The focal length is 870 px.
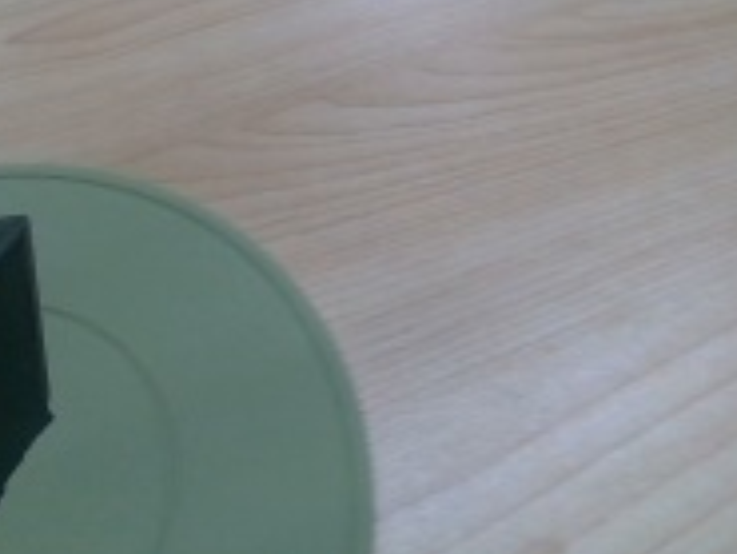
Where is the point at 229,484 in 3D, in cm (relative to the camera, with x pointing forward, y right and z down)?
(17.2, -2.7, 4.0)

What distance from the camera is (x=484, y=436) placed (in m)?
0.19

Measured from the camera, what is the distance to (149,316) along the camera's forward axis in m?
0.19

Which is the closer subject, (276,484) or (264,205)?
(276,484)

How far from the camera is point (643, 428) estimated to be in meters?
0.19

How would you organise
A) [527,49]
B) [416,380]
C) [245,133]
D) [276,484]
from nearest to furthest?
[276,484], [416,380], [245,133], [527,49]

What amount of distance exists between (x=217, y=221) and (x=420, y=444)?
2.74 inches

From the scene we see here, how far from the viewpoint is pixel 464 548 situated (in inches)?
6.96

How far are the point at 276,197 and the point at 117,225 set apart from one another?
0.128ft

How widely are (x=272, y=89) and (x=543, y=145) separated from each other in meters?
0.07

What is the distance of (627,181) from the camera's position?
0.23 meters

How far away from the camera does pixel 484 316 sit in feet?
0.67

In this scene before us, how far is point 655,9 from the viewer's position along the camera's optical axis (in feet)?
0.85

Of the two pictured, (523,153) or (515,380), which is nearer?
(515,380)

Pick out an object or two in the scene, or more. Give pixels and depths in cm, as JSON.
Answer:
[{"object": "plate", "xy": [157, 480], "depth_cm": 17.1}]

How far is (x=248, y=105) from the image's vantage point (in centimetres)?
22.8

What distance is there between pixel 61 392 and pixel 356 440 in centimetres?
6.1

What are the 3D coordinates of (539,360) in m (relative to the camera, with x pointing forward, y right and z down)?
(0.199, 0.038, 0.019)
